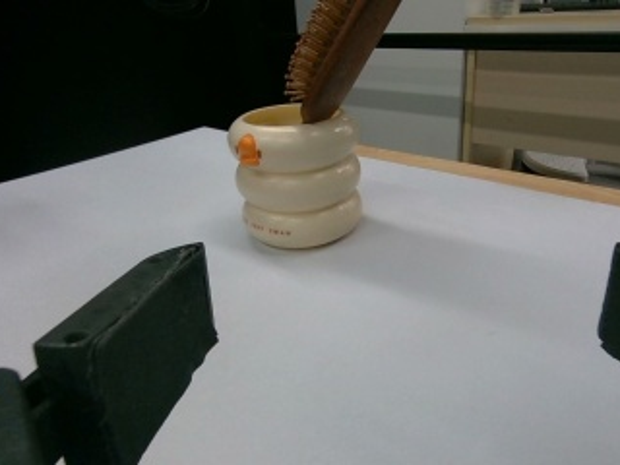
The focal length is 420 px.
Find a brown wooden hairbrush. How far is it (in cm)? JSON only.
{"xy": [345, 26], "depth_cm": 26.0}
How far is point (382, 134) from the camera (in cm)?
169.4
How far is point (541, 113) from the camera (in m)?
1.372
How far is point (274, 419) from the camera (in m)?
0.201
